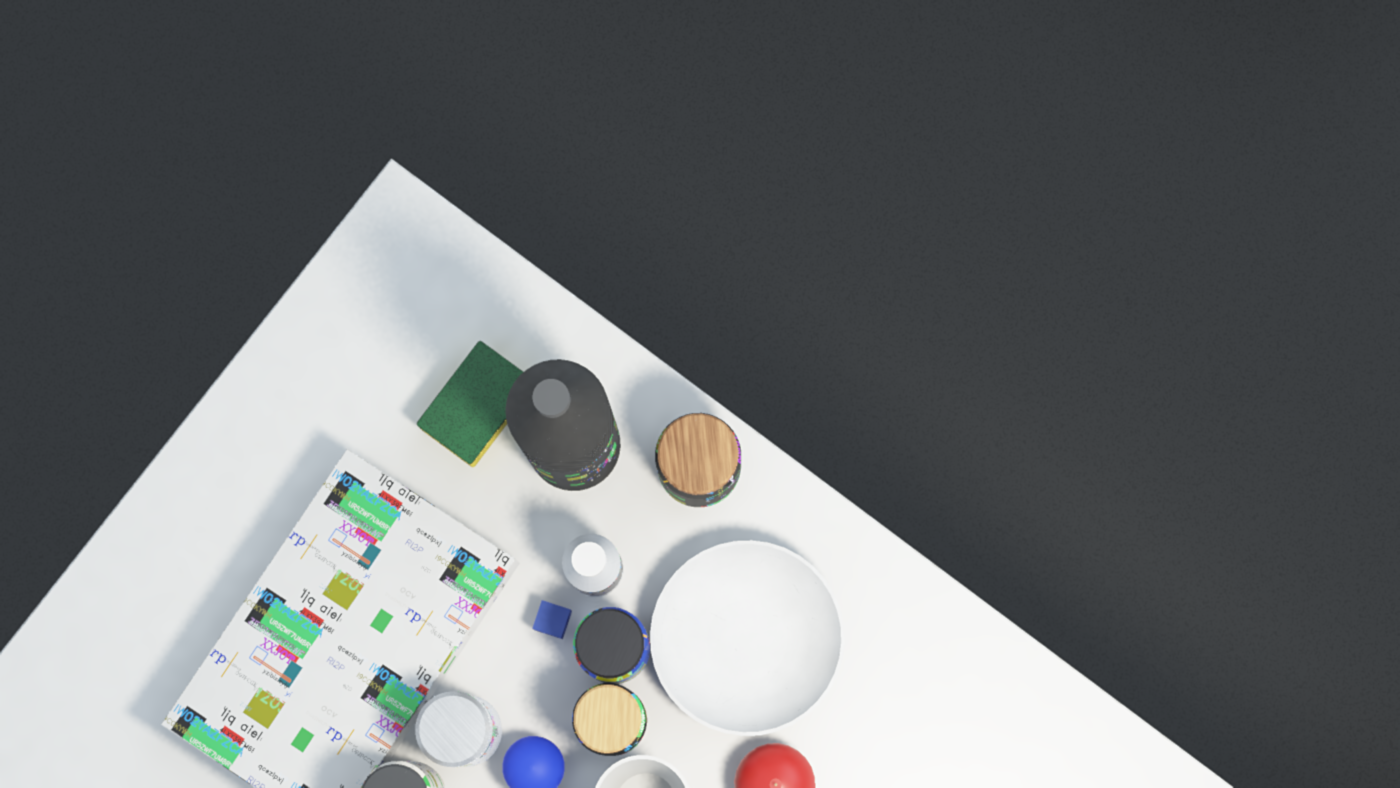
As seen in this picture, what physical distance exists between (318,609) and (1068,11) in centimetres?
140.3

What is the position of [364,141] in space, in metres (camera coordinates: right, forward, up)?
(-0.426, 3.174, 0.320)

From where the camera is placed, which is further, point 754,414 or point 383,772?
point 754,414

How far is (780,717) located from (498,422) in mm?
376

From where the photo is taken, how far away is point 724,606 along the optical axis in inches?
91.35

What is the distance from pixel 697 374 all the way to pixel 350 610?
93.3 centimetres

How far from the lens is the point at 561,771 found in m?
2.266

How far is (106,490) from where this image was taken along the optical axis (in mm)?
3113

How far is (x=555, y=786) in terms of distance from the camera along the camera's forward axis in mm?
2266

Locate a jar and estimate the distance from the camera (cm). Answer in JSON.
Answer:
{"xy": [611, 645], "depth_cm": 222.2}

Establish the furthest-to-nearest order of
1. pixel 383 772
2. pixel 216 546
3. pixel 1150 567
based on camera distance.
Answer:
pixel 1150 567
pixel 216 546
pixel 383 772

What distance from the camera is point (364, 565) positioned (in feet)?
7.484

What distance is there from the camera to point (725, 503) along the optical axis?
2338 mm

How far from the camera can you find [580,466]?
2172 mm

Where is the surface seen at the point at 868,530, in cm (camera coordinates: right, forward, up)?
(15.7, 233.3, -12.7)

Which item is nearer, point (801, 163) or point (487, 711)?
point (487, 711)

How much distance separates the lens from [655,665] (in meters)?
2.271

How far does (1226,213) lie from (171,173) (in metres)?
1.334
